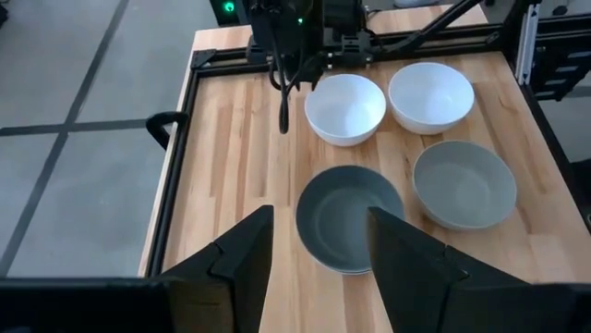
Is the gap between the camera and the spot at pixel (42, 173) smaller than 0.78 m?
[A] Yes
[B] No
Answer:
B
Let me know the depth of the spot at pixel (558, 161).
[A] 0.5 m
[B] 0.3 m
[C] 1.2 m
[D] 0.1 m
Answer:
A
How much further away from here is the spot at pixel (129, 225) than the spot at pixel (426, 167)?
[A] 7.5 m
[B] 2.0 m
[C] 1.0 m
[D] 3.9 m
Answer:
C
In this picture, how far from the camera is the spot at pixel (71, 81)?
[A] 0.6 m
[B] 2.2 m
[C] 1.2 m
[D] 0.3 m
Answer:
B
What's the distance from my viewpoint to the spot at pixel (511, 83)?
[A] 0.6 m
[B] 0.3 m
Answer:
A
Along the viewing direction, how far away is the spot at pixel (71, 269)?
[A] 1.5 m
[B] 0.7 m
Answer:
A
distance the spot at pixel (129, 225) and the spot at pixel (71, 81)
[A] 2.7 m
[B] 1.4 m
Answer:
B
